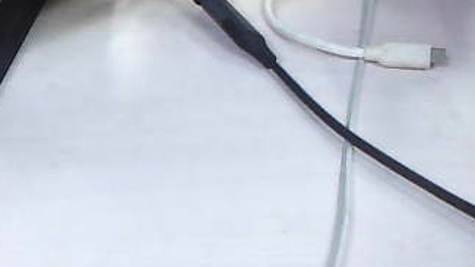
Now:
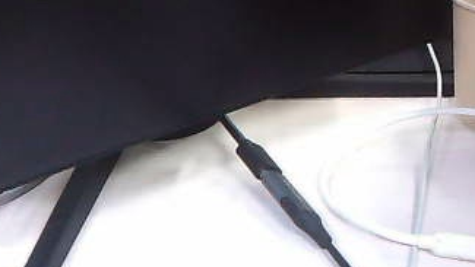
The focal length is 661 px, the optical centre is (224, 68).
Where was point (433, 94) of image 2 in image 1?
out of view
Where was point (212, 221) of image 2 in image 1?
[151, 49]
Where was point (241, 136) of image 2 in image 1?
out of view
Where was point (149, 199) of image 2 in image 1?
[83, 32]
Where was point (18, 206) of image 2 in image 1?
out of view
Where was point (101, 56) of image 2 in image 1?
out of view
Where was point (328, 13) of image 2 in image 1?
out of view
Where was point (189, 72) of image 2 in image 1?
out of view
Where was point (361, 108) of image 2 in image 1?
out of view
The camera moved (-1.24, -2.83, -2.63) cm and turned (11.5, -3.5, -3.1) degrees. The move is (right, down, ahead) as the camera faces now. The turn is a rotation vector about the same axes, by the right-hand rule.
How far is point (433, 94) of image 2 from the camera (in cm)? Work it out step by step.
In image 1: out of view, so can't triangulate
Estimated depth ≈ 50.9 cm
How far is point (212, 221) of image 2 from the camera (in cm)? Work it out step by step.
In image 1: (151, 49)
Lens distortion: small
Without the rotation = (151, 49) rotated by (-11.5, 3.5, 3.1) degrees = (189, 180)
Shift in y = 180 − 221 = -41 px
Pixels from centre = 180 − 68 = 112 px
Depth = (focal length × move down − pixels from centre × move ahead) / shift = (661 × (-2.83) − 112 × (-2.63)) / (-41) = (-1870.63 − (-294.56)) / (-41) = -1576.07 / (-41) = 38.4 cm
